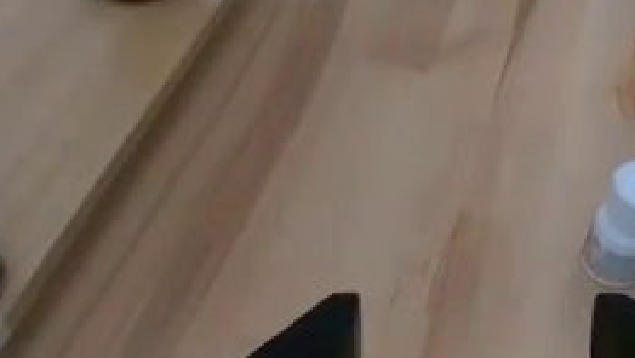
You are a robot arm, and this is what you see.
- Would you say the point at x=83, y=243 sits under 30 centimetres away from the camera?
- No.
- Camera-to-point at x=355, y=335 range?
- 10.0 centimetres.
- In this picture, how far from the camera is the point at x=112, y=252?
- 43.5 centimetres.
